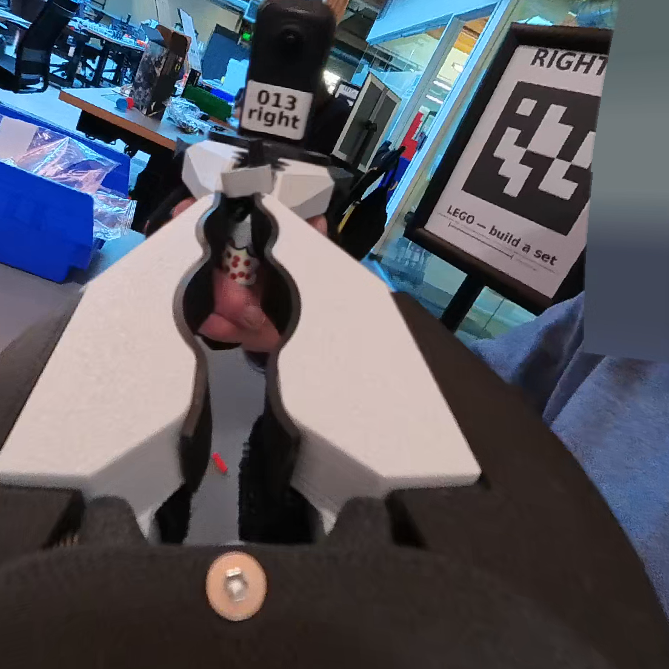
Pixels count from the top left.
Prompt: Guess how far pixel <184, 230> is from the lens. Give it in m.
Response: ~0.106 meters

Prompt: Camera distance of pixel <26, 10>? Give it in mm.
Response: ~2994 millimeters

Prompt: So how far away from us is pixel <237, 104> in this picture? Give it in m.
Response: ~2.885 meters

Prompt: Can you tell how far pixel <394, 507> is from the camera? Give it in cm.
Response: ~6.8 centimeters

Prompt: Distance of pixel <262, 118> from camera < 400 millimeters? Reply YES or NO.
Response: YES

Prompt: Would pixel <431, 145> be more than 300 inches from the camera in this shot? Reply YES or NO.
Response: NO

